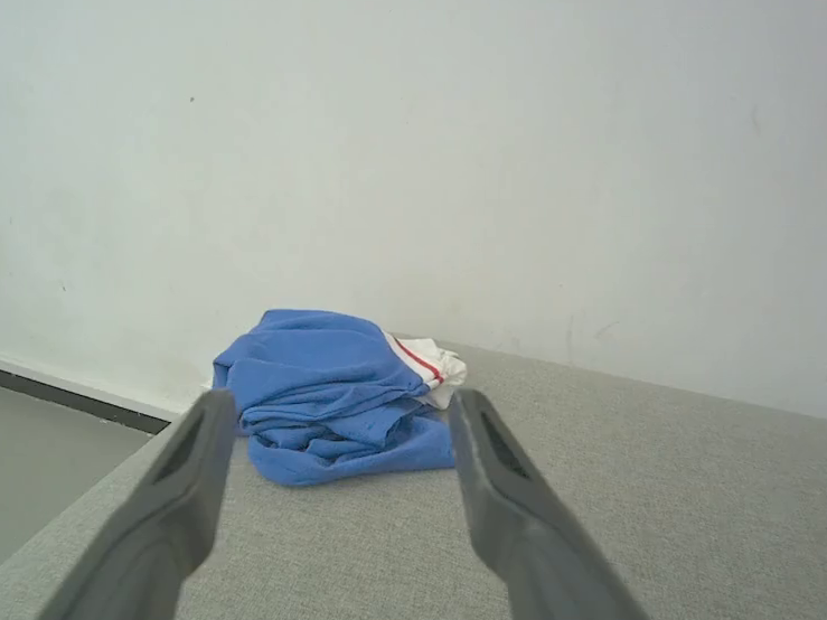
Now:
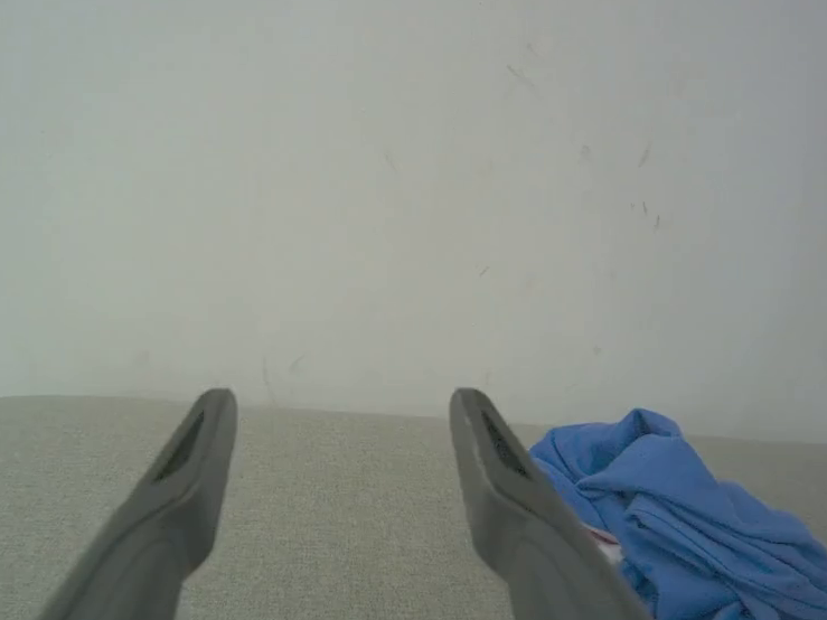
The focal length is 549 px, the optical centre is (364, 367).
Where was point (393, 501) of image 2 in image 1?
[736, 468]
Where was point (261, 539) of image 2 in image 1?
[605, 475]
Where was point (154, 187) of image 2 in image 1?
[492, 146]
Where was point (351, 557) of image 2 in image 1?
[700, 509]
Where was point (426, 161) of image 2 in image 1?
[794, 116]
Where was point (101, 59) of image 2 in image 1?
[461, 27]
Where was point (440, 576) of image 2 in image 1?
[800, 546]
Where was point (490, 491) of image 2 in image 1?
on the gripper
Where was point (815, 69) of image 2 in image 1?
out of view
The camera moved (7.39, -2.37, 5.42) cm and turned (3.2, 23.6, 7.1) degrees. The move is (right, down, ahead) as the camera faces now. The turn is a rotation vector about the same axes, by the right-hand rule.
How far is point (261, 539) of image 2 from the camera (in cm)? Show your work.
Match in image 1: (605, 475)
Lens distortion: small
Without the rotation = (605, 475) rotated by (-3.2, -23.6, -7.1) degrees = (379, 481)
Shift in x = 379 - 261 = 118 px
Pixels from centre = 379 - 364 = 15 px
Depth = (focal length * move right - pixels from centre * move ahead) / shift = (549 * 7.39 - 15 * 5.42) / 118 = (4057.11 - 81.3) / 118 = 3975.81 / 118 = 33.7 cm
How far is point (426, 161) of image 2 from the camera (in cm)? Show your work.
Match in image 1: (794, 116)
Lens distortion: too large to triangulate
Depth: about 55.8 cm
